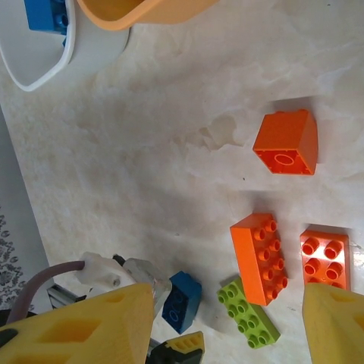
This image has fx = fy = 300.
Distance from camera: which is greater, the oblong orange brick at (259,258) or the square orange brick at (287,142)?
the oblong orange brick
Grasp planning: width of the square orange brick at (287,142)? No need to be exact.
41 mm
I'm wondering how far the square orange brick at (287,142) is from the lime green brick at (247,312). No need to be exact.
169 mm
